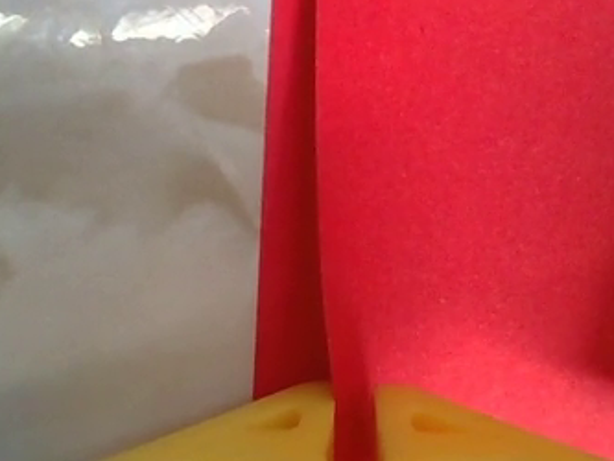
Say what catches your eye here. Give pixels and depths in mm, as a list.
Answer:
- sheet (548, 74): 104 mm

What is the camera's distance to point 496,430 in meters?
0.078

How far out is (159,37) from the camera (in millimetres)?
71

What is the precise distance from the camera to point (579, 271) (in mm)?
120

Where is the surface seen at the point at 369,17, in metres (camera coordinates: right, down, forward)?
(0.008, -0.025, 0.085)

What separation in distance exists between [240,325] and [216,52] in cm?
3.1

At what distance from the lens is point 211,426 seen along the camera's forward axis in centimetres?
8.1

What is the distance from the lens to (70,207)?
7.0 centimetres

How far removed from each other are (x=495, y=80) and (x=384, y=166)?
2.2 centimetres

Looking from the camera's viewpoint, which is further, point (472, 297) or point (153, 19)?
point (472, 297)

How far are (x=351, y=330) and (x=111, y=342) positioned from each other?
31mm

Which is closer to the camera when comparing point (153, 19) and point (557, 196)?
point (153, 19)

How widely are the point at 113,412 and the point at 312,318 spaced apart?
2.5cm

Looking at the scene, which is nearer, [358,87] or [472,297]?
[358,87]

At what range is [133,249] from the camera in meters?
0.075

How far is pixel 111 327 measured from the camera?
0.250 ft

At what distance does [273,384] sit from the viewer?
3.55 inches

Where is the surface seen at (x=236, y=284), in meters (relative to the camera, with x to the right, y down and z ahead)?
(-0.008, 0.006, 0.084)
